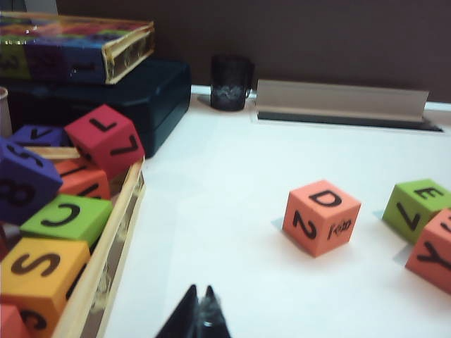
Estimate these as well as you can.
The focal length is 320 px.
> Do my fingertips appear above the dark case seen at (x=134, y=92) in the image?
No.
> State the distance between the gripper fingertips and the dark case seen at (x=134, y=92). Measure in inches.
16 in from the fingertips.
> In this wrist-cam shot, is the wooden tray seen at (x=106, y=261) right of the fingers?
no
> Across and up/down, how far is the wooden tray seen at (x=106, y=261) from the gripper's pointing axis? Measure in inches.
You'd move 3 in left and 4 in down.
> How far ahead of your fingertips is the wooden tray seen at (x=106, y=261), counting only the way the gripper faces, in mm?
117 mm from the fingertips.
